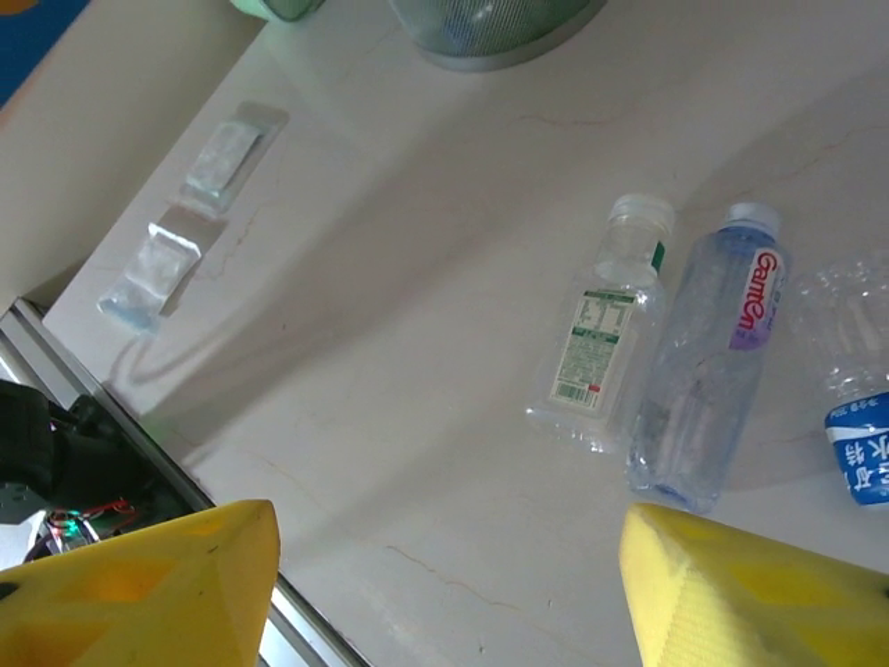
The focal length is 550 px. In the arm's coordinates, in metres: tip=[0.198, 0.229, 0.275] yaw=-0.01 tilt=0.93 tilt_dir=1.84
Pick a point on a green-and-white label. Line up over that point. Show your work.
Green-and-white label: pixel (604, 324)
Going straight down, the gripper lands at: (602, 561)
Gap right in the picture ≈ 0.020 m
Gap up in the picture ≈ 0.123 m
Picture right, in the arm's axes = (cos(yaw), sin(yaw)) = (cos(-0.01), sin(-0.01)) = (1.000, -0.010)
Picture up, in the arm's axes = (-sin(yaw), cos(yaw)) = (0.010, 1.000)
Move = gap right × picture right + gap up × picture up = 0.020 × (1.000, -0.010) + 0.123 × (0.010, 1.000) = (0.021, 0.123) m
New position = tip + move = (0.198, 0.229) + (0.021, 0.123) = (0.219, 0.352) m
Distance to move = √(0.021² + 0.123²) = 0.125 m
Lined up already (within 0.02 m)? 0.125 ≥ 0.02, so no
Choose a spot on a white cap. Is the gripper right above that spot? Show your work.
White cap: pixel (753, 217)
Going straight down, the gripper lands at: (602, 561)
Gap right in the picture ≈ 0.110 m
Gap up in the picture ≈ 0.185 m
Picture right, in the arm's axes = (cos(yaw), sin(yaw)) = (cos(-0.01), sin(-0.01)) = (1.000, -0.010)
Picture up, in the arm's axes = (-sin(yaw), cos(yaw)) = (0.010, 1.000)
Move = gap right × picture right + gap up × picture up = 0.110 × (1.000, -0.010) + 0.185 × (0.010, 1.000) = (0.112, 0.184) m
New position = tip + move = (0.198, 0.229) + (0.112, 0.184) = (0.310, 0.413) m
Distance to move = √(0.112² + 0.184²) = 0.215 m
Lined up (within 0.02 m)? 0.215 ≥ 0.02, so no
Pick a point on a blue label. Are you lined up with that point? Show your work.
Blue label: pixel (867, 452)
Going straight down, the gripper lands at: (602, 561)
Gap right in the picture ≈ 0.130 m
Gap up in the picture ≈ 0.045 m
Picture right, in the arm's axes = (cos(yaw), sin(yaw)) = (cos(-0.01), sin(-0.01)) = (1.000, -0.010)
Picture up, in the arm's axes = (-sin(yaw), cos(yaw)) = (0.010, 1.000)
Move = gap right × picture right + gap up × picture up = 0.130 × (1.000, -0.010) + 0.045 × (0.010, 1.000) = (0.130, 0.044) m
New position = tip + move = (0.198, 0.229) + (0.130, 0.044) = (0.328, 0.273) m
Distance to move = √(0.130² + 0.044²) = 0.137 m
Lined up (within 0.02 m)? 0.137 ≥ 0.02, so no
